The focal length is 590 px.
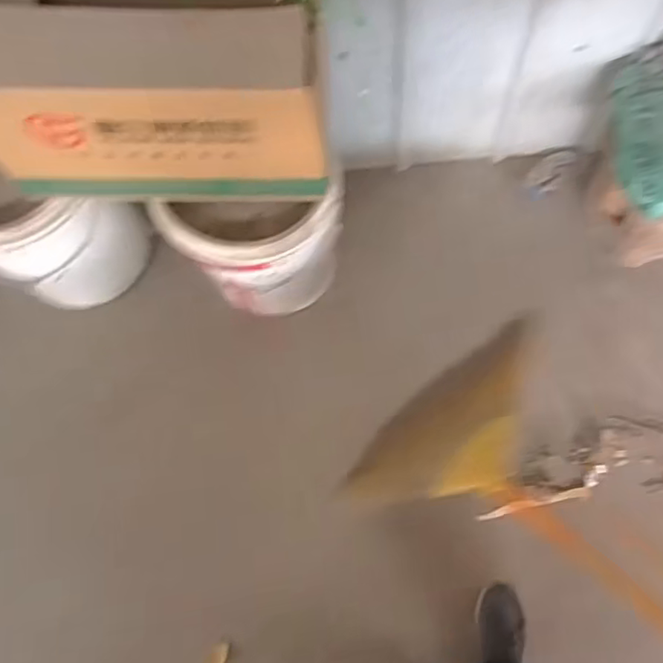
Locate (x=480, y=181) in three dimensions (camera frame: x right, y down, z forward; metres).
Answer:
(0.374, -0.368, 1.452)

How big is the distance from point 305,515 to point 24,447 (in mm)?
868

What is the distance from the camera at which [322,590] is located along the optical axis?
1.246m

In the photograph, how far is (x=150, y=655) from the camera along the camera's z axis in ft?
3.703

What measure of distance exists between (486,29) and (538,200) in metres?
0.445

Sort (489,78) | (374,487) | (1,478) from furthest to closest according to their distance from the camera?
(1,478) > (374,487) > (489,78)

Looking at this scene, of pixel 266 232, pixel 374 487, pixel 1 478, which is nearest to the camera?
pixel 266 232

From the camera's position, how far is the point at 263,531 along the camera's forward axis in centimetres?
126.4

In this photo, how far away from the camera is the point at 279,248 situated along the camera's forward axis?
1067 millimetres

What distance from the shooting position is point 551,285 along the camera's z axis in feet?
4.292

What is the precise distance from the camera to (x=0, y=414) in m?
1.613

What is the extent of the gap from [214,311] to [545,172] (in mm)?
841

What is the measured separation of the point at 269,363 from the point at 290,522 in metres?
0.352

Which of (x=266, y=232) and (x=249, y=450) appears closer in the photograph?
(x=266, y=232)

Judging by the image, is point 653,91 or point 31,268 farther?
point 31,268

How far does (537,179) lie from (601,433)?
2.044ft

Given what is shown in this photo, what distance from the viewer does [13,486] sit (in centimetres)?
161.5

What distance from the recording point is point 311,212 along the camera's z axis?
1.049m

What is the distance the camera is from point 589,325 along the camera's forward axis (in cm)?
126.2

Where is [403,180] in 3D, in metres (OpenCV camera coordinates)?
(0.190, -0.377, 1.507)

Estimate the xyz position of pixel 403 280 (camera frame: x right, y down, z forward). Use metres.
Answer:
(0.180, -0.119, 1.418)

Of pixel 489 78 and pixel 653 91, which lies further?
pixel 489 78

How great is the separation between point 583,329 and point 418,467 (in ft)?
1.588
